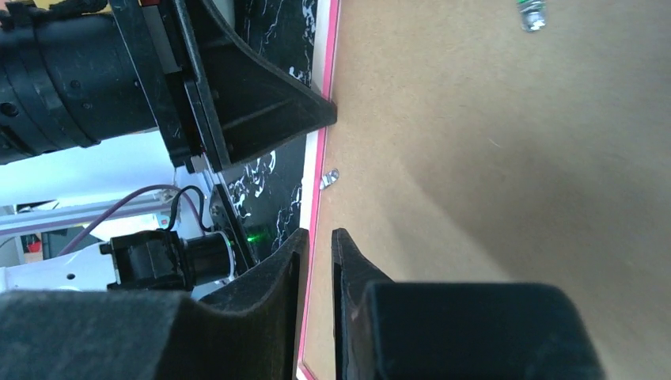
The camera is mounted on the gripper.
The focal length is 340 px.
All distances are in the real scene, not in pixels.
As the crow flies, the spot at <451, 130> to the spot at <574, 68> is 2.0 inches.
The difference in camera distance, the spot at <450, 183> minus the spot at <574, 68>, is 1.8 inches.
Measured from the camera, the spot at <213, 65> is 6.7 inches away.
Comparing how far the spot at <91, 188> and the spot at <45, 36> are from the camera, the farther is the spot at <91, 188>.
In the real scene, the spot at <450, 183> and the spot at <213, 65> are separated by 5.1 inches, point to point.
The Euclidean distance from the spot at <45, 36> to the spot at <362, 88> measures 5.9 inches.
